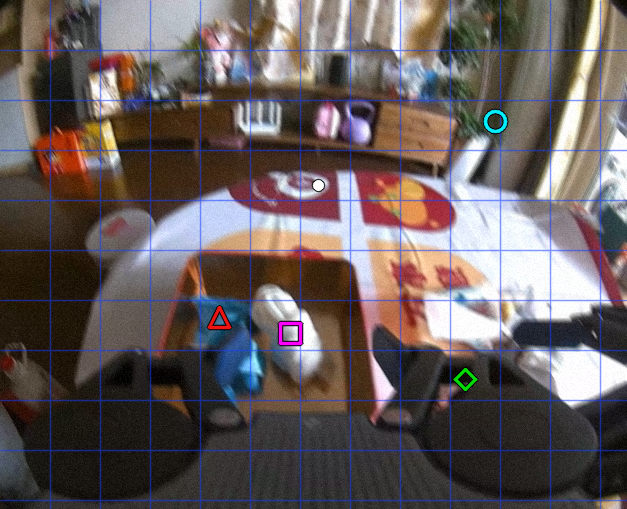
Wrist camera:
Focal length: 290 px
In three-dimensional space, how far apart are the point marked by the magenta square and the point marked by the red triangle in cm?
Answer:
8.0
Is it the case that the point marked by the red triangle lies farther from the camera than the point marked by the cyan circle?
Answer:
No
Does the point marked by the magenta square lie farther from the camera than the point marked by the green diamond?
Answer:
Yes
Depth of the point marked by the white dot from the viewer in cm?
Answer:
56.9
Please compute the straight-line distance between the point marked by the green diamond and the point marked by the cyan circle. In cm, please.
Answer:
218.2
